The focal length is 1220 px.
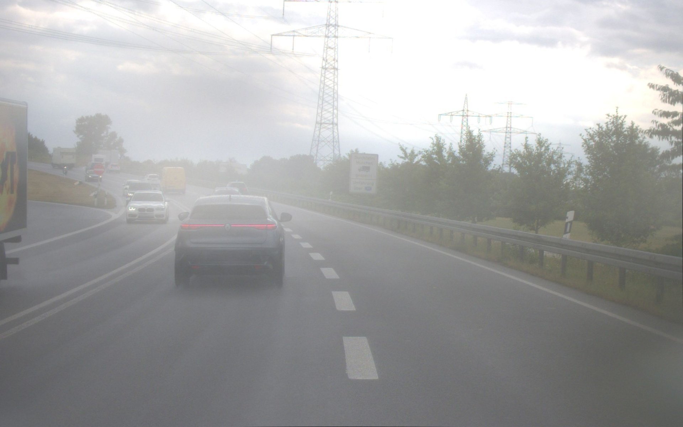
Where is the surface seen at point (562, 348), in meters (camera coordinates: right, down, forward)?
(2.25, 1.40, 12.29)

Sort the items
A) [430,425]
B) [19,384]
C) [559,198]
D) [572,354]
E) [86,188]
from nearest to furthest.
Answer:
[430,425], [19,384], [572,354], [559,198], [86,188]

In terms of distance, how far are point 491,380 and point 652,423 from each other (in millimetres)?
2104

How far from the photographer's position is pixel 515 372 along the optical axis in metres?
10.5

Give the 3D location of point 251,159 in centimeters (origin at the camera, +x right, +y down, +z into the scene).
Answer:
(-134, -74, 1850)

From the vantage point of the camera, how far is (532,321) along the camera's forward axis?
14890mm

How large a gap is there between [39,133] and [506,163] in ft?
131

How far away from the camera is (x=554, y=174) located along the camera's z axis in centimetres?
4910

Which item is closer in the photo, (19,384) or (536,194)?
(19,384)

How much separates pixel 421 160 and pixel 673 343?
217ft

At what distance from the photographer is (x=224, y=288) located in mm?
18536

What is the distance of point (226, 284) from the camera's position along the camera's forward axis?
18493mm

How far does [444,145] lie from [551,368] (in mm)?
59531

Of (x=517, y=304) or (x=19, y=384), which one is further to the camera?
(x=517, y=304)

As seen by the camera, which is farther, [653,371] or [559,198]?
[559,198]

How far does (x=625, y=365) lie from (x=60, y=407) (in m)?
5.19

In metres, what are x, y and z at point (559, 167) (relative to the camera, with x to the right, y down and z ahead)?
(8.90, -1.69, 49.28)

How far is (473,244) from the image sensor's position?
32.9 metres

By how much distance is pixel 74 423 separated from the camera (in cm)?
821

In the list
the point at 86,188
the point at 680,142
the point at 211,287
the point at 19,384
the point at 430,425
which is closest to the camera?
the point at 430,425

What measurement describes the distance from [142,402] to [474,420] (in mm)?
2516

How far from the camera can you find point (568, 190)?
48730 millimetres

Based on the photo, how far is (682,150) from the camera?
1139 inches
